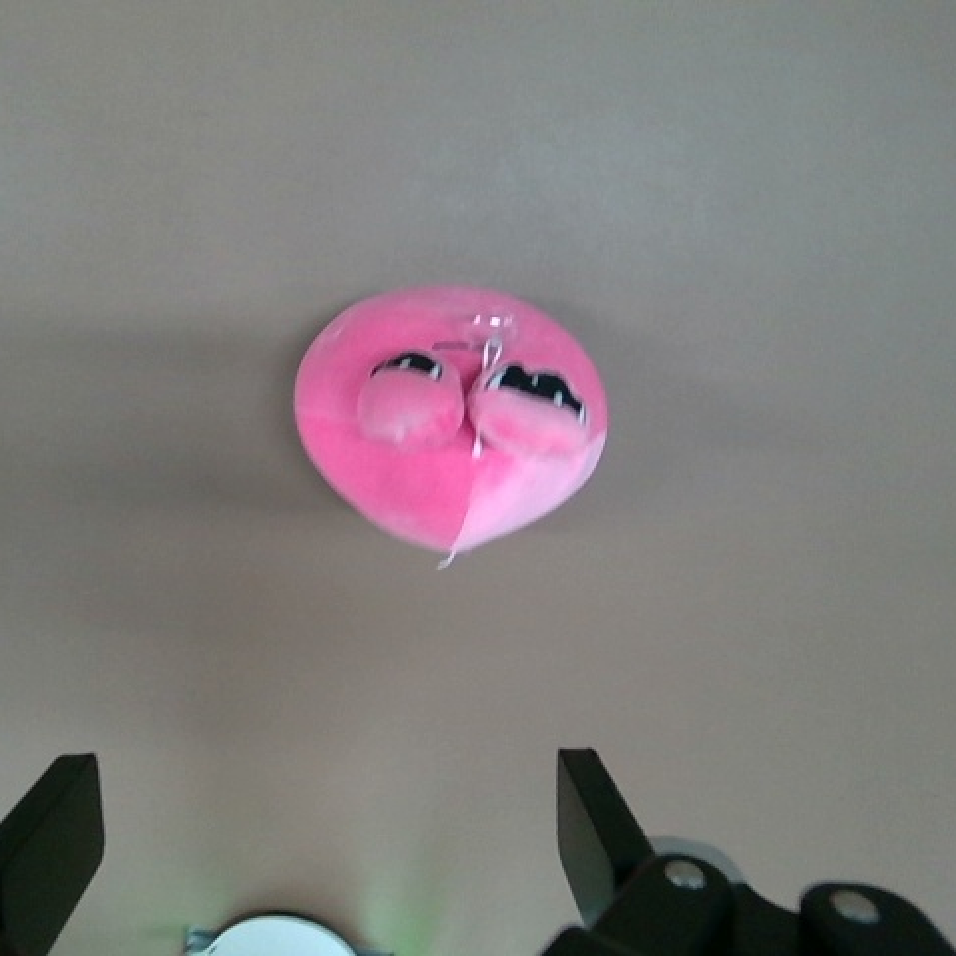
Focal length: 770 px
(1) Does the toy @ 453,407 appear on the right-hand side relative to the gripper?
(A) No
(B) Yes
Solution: (B) Yes
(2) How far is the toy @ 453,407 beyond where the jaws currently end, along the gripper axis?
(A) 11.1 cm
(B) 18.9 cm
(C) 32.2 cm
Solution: (B) 18.9 cm
